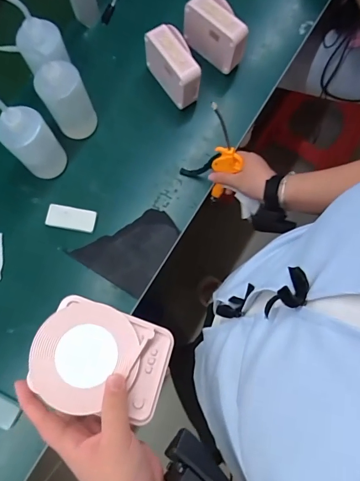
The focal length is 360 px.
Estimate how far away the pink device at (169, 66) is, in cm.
70.6
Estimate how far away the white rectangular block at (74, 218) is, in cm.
68.0
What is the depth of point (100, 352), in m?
0.343
